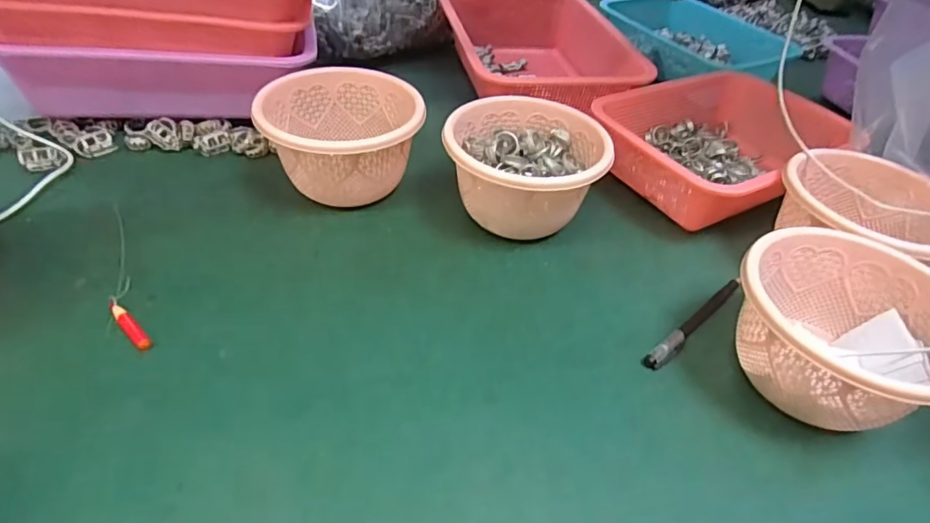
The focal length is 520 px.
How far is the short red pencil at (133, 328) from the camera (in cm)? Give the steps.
Edges: (109, 301), (148, 349)
True size across the line of sight ≈ 4.5 cm
Size in pixels = √((148 − 109)² + (349 − 301)²) = 62 px
Distance from the camera = focal length × true size ÷ size in pixels = 520 × 4.5 ÷ 62 = 37.7 cm
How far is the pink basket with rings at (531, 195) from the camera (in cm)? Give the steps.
Edges: (444, 148), (614, 148)
True size across the line of sight ≈ 16.2 cm
Size in pixels = 614 − 444 = 170 px
Distance from the camera = focal length × true size ÷ size in pixels = 520 × 16.2 ÷ 170 = 49.6 cm
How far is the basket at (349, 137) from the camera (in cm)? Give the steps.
Edges: (250, 114), (426, 114)
True size across the line of sight ≈ 17.2 cm
Size in pixels = 426 − 250 = 176 px
Distance from the camera = focal length × true size ÷ size in pixels = 520 × 17.2 ÷ 176 = 50.8 cm
